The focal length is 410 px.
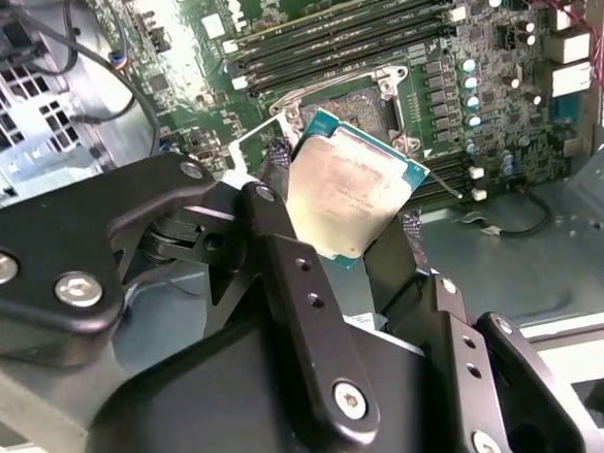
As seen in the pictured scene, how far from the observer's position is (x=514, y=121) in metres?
0.30

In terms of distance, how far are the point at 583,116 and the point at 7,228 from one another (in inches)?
13.15

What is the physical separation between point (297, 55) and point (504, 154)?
17.4cm

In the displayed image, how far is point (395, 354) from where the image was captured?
0.282 ft

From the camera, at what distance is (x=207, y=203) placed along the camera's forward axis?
102mm

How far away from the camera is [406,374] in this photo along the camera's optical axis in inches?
3.23

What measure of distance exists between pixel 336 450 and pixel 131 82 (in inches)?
11.98

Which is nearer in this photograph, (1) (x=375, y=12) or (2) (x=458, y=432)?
(2) (x=458, y=432)

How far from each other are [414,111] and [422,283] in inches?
8.33

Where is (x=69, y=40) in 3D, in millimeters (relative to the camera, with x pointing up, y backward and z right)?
(122, -268, -152)

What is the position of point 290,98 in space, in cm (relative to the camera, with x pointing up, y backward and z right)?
(9.3, -29.9, -0.8)

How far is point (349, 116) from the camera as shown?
0.30m

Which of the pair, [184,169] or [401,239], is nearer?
[184,169]

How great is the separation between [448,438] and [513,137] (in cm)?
29.8

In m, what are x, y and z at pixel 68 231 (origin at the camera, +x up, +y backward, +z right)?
(-0.001, -0.068, -0.039)

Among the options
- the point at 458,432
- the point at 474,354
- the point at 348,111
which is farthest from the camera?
the point at 348,111

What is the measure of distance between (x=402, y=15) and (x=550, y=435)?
25.8 cm

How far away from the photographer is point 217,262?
107 millimetres

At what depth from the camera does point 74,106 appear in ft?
1.05

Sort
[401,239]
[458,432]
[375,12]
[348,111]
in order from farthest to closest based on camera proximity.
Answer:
[348,111], [375,12], [401,239], [458,432]

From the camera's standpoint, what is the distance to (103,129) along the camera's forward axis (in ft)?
1.09

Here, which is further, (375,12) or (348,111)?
(348,111)

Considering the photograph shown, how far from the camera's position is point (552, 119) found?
301mm
